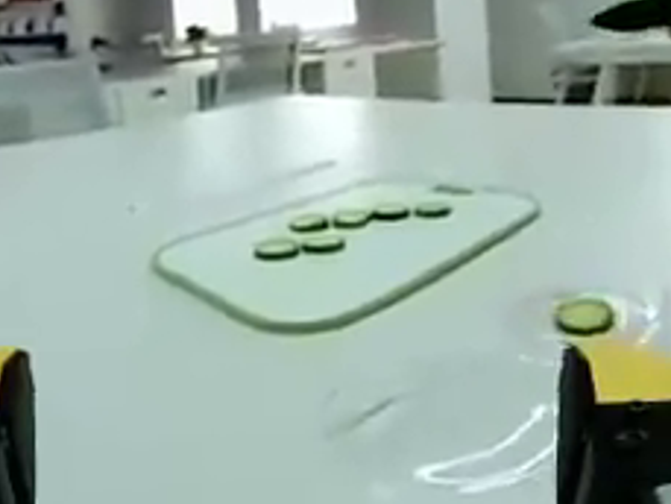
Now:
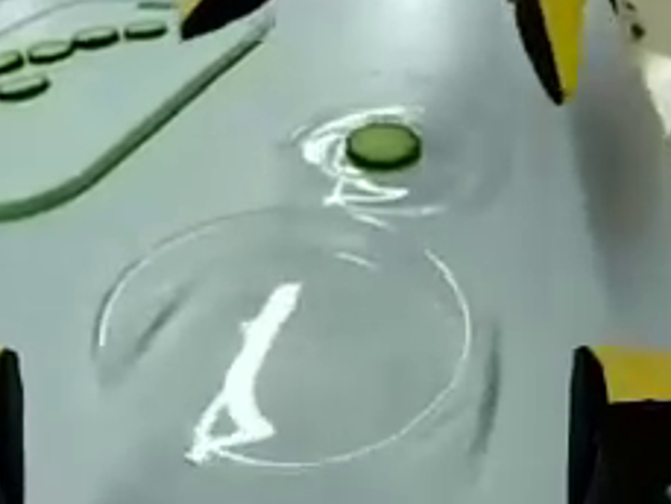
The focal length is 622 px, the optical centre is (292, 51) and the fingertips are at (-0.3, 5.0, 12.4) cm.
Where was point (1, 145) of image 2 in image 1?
[299, 282]
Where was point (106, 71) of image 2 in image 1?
[393, 239]
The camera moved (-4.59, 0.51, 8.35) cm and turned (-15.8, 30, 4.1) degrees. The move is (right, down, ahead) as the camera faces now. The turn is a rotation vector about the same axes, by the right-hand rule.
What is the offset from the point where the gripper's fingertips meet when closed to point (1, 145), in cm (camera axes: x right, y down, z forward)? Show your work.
Match in image 1: (299, 282)
Lens distortion: too large to triangulate
Estimated depth ≈ 27.9 cm
Right of the camera ≈ -14.3 cm
Down from the camera ≈ 4.6 cm
Offset = (right, down, depth) − fingertips = (-14.3, 4.6, 27.9) − (-0.3, 5.0, 12.4) = (-14.0, -0.4, 15.5) cm
If I closed now, would that point be between the fingertips? no
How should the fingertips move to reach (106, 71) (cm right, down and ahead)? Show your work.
Match in image 1: (393, 239)
Lens distortion: too large to triangulate
Estimated depth ≈ 36.5 cm
Right of the camera ≈ -11.2 cm
Down from the camera ≈ 1.2 cm
Offset = (right, down, depth) − fingertips = (-11.2, 1.2, 36.5) − (-0.3, 5.0, 12.4) = (-10.9, -3.8, 24.1) cm
If I closed now, would that point be between the fingertips? no
